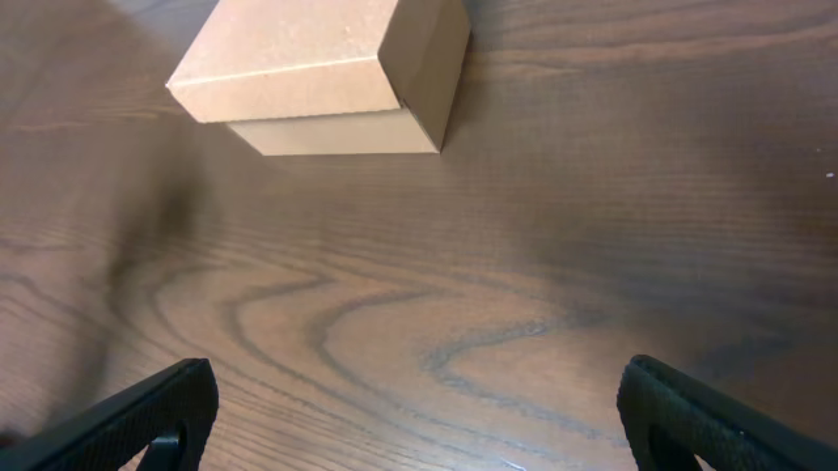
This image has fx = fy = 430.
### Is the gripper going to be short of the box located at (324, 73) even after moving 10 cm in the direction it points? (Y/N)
Y

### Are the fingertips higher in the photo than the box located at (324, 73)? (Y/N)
N

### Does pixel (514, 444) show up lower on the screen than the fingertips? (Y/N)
Y

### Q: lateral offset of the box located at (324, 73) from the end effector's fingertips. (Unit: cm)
left: 6.0

